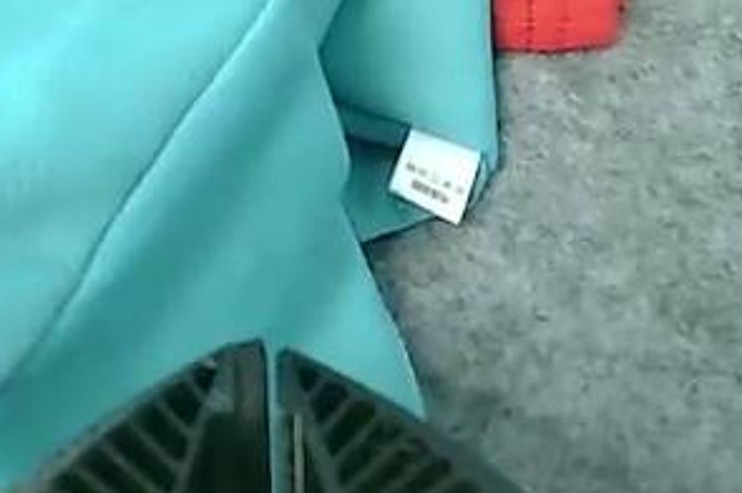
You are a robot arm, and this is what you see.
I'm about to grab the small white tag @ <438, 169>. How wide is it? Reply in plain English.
Close to 1.3 centimetres.
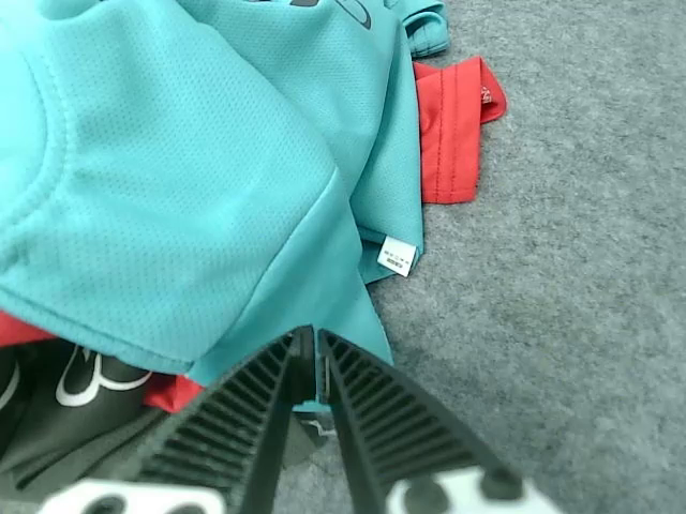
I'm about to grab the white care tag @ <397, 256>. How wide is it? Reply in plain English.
Close to 1.3 centimetres.
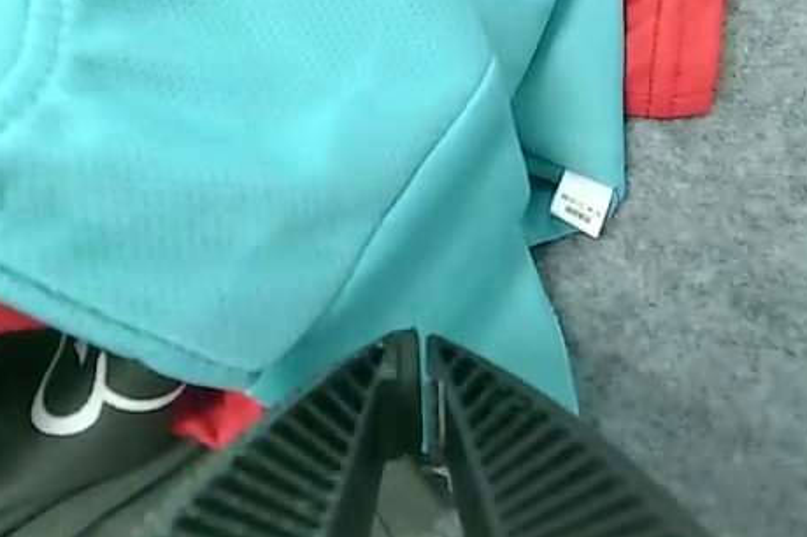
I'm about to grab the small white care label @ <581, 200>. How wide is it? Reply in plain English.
Close to 1.3 centimetres.
